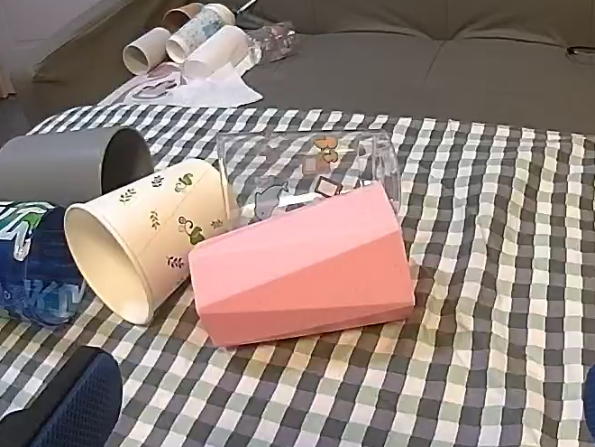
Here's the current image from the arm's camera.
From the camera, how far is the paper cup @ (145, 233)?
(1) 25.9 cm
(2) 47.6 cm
1

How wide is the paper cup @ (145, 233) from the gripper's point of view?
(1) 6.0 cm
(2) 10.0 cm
1

